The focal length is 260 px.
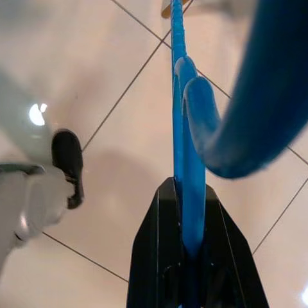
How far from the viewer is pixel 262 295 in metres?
0.060

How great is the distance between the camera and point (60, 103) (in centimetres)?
61.1

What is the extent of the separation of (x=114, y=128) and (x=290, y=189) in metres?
0.539

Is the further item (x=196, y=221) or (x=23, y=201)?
(x=23, y=201)

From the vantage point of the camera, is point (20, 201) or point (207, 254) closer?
point (207, 254)

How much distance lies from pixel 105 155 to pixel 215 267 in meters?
0.606

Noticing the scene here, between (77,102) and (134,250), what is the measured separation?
593mm

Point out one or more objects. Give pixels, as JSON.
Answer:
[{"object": "blue plastic hanger", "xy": [275, 83]}]

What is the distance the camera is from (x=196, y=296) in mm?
72

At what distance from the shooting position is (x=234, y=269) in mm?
64

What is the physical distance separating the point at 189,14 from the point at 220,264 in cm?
67.9

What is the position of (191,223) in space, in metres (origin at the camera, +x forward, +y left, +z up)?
(0.071, -0.010, -0.019)

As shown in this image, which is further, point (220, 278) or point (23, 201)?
point (23, 201)

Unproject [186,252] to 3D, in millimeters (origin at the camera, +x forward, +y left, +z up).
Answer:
(72, -9, -27)

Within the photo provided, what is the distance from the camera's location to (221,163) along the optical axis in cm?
5.5

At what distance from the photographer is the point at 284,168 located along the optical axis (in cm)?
73.6

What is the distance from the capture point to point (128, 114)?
0.644 metres

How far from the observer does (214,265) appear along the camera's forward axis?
64 millimetres
